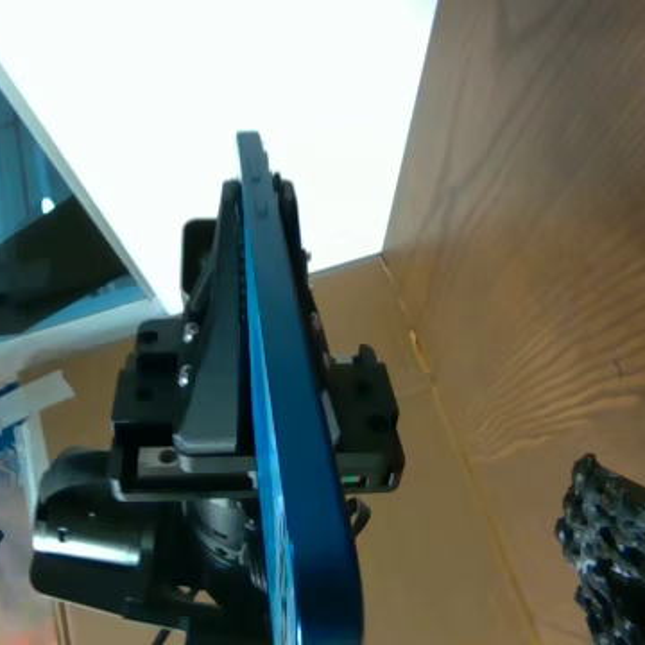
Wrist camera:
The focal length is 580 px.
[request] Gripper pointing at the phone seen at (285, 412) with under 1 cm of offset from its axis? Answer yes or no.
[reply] no
